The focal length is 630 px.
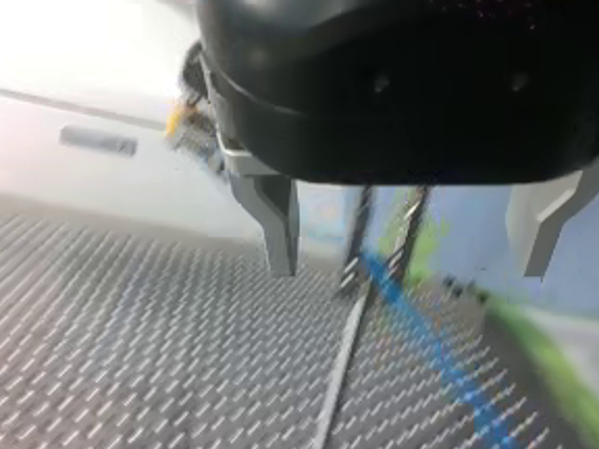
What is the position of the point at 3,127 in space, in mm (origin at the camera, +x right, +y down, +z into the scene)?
(-479, -156, 1083)

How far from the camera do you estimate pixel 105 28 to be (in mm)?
1285

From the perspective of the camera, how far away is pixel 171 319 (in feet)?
1.534

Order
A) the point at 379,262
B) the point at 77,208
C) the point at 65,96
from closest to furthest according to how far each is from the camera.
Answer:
the point at 379,262 < the point at 77,208 < the point at 65,96

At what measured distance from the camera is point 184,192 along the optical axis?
1119 mm

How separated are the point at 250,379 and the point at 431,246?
387mm

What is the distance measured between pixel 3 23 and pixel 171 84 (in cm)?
32.3

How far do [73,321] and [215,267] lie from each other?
17.4cm

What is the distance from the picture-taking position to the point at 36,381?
1.178 ft

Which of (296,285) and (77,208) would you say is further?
(77,208)

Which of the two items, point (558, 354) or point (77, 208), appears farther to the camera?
point (77, 208)

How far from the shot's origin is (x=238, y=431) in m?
0.351

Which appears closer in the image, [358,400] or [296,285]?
[358,400]

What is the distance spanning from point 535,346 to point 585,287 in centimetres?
35.9

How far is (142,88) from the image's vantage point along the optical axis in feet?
4.302

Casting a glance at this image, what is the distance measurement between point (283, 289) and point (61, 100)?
0.687m

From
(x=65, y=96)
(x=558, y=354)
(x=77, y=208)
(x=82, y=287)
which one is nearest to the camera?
(x=82, y=287)

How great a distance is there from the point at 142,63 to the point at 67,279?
89.4 centimetres

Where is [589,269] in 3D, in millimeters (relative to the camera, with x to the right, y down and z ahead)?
(428, 66, 901)

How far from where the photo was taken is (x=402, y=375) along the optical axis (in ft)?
1.508

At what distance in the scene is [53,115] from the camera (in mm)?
1086

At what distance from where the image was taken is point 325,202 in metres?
1.118

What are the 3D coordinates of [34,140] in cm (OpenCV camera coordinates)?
(-43.3, -13.8, 109.1)
